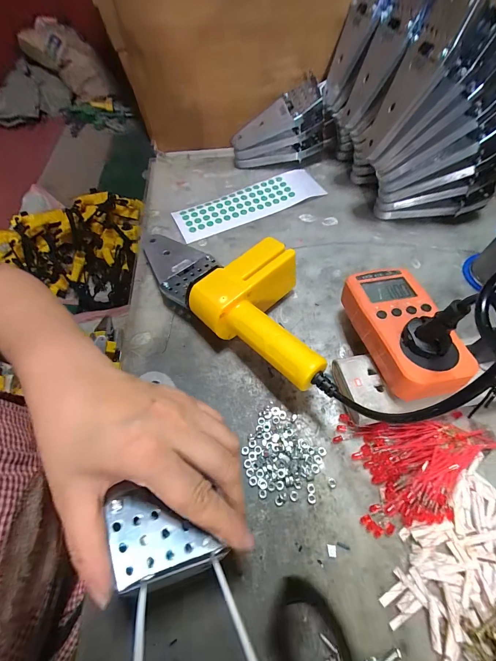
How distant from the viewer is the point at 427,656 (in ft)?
0.613

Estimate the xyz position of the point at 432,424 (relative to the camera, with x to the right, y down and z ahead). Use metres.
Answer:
(0.162, 0.082, 0.249)

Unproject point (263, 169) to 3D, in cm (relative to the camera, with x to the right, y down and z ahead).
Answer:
(2.5, -26.1, 46.0)

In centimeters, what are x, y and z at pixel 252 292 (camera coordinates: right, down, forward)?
(0.4, -3.7, 27.8)

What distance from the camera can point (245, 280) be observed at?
0.276 meters

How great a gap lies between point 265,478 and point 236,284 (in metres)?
0.174

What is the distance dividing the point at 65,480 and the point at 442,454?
0.275 metres

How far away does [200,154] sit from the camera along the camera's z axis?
19.23 inches

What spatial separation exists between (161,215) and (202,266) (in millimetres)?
141

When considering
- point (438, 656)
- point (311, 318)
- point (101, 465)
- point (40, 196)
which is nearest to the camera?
point (101, 465)

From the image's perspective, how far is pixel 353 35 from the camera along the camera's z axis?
14.64 inches

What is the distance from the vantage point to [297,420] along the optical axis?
26.3cm

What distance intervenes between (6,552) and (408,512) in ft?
0.906

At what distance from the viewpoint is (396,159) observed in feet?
1.091

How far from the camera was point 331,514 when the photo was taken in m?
0.227

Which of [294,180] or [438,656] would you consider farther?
[294,180]

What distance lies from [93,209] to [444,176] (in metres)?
1.242

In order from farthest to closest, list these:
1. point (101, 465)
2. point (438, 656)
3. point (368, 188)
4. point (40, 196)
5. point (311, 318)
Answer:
point (40, 196)
point (368, 188)
point (311, 318)
point (438, 656)
point (101, 465)

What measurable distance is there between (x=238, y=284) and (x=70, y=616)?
0.342m

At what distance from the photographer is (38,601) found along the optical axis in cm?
21.2

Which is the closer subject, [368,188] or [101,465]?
[101,465]

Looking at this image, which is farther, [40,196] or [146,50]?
[40,196]

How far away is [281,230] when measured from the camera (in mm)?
390
